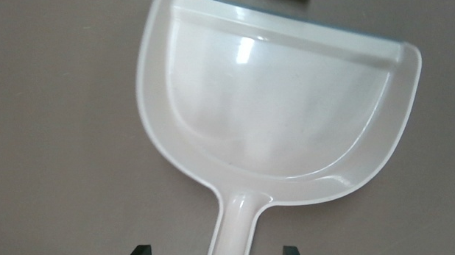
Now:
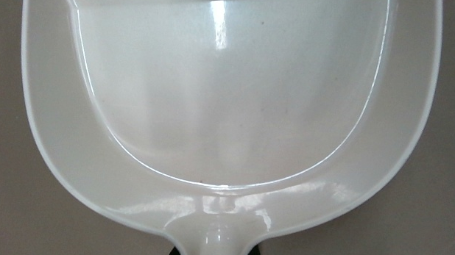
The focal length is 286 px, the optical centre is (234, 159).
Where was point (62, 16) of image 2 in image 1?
[160, 25]
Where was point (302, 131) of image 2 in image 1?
[307, 146]
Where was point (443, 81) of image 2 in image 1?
[409, 135]
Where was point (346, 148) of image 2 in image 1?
[335, 164]
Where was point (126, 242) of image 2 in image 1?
[161, 195]
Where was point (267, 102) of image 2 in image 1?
[288, 120]
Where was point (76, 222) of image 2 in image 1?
[128, 172]
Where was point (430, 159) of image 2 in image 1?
[389, 186]
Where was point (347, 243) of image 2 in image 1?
[319, 231]
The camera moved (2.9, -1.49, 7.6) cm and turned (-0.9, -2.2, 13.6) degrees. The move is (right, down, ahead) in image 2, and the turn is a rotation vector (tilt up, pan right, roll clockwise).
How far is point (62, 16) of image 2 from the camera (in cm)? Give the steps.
In image 1: (160, 25)
Lens distortion: small
Corrected for the turn = (160, 25) rotated by (0.9, 2.2, -13.6) degrees = (141, 41)
Shift in x = 141 - 62 = 79 px
Pixels from centre = 141 - 234 = -93 px
Depth = (focal length × move right - pixels from centre × move ahead) / shift = (286 × 2.9 - (-93) × 7.6) / 79 = (829.4 - (-706.8)) / 79 = 1536.2 / 79 = 19.4 cm
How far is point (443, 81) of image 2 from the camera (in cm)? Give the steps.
In image 1: (409, 135)
Lens distortion: small
Corrected for the turn = (409, 135) rotated by (0.9, 2.2, -13.6) degrees = (413, 87)
Shift in x = 413 - 443 = -30 px
Pixels from centre = 413 - 234 = 179 px
Depth = (focal length × move right - pixels from centre × move ahead) / shift = (286 × 2.9 - 179 × 7.6) / (-30) = (829.4 - 1360.4) / (-30) = -531 / (-30) = 17.7 cm
